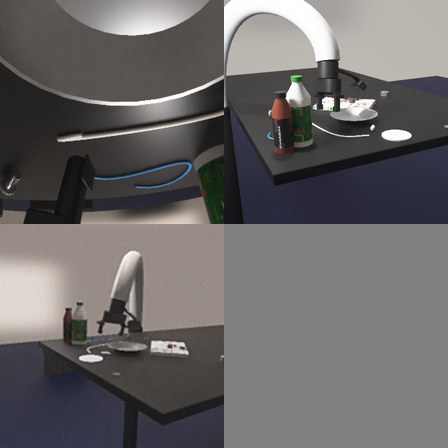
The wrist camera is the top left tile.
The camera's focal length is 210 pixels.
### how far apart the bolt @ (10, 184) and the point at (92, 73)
Roughly 21.4 centimetres.

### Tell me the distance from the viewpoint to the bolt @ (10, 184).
Roughly 24.5 centimetres.

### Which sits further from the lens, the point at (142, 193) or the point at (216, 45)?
The point at (142, 193).

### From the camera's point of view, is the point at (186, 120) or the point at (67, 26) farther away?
The point at (186, 120).

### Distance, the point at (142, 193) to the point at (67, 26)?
Roughly 30.3 centimetres.

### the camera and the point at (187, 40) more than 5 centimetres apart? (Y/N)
Y.

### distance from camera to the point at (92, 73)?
Roughly 11.4 centimetres.

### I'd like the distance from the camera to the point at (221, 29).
Roughly 9.5 centimetres.

